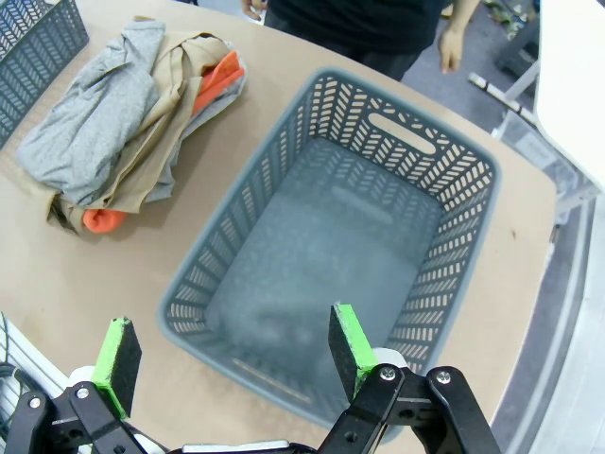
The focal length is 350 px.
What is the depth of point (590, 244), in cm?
137.5
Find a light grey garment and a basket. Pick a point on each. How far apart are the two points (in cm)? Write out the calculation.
Light grey garment: pixel (70, 151), depth ≈ 30.2 cm
Basket: pixel (347, 212), depth ≈ 41.8 cm
Offset across the image ≈ 30.8 cm
Depth offset = 41.8 - 30.2 = 11.6 cm
Total distance = √(offset across the image² + depth offset²) = √(30.8² + 11.6²) = 32.9 cm
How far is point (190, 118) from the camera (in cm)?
36.1
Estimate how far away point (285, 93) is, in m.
0.463
